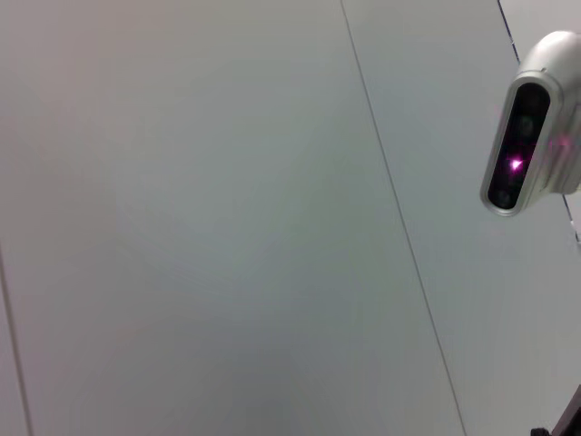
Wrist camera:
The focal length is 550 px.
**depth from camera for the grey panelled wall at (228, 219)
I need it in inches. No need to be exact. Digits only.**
17

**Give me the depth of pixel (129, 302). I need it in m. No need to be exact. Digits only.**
0.37

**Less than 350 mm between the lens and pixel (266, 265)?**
No

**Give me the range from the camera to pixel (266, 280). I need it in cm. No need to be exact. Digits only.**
44

